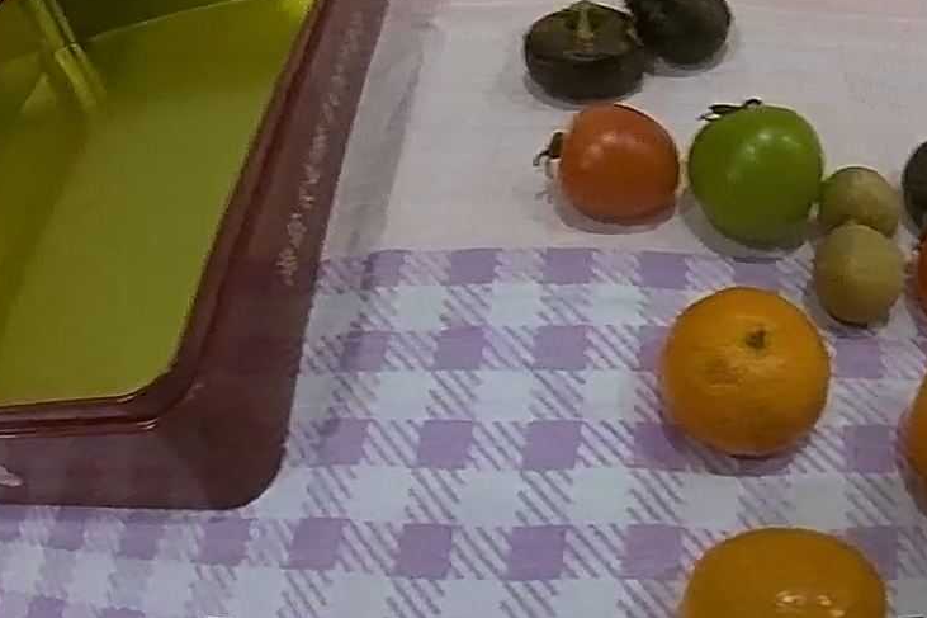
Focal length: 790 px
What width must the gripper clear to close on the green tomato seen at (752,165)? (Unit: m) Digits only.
0.035
